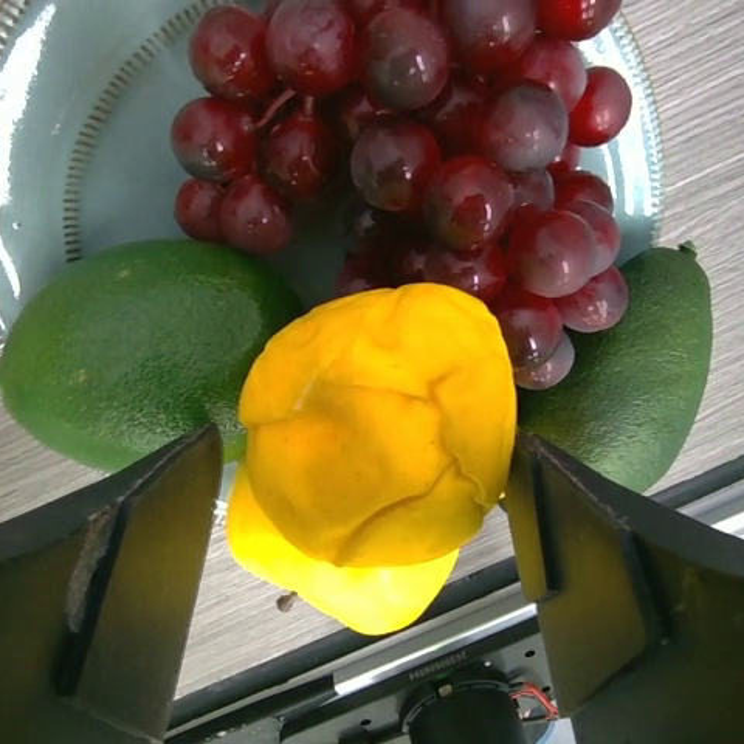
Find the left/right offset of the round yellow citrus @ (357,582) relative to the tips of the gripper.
Left: 0.2 cm.

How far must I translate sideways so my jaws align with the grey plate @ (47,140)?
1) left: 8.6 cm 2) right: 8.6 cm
1

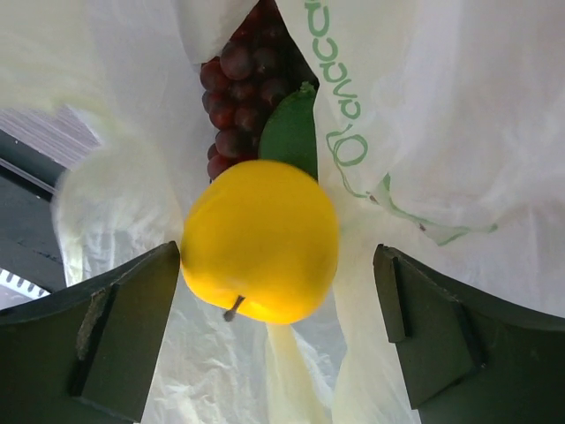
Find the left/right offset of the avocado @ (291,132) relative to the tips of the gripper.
Right: 0.7 cm.

